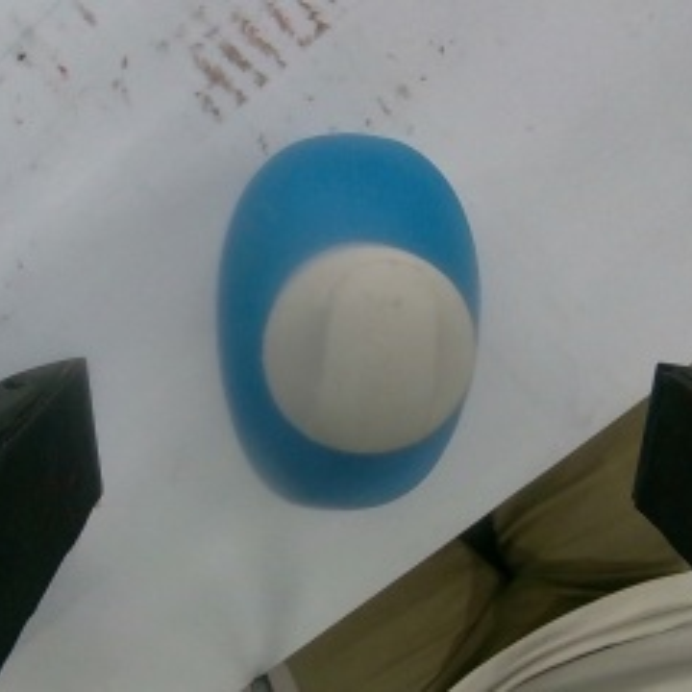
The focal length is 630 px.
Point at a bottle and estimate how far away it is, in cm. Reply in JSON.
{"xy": [347, 327], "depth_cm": 8.6}
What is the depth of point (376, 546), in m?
0.32
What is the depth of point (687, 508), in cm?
8.6
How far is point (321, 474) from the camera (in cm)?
11.7
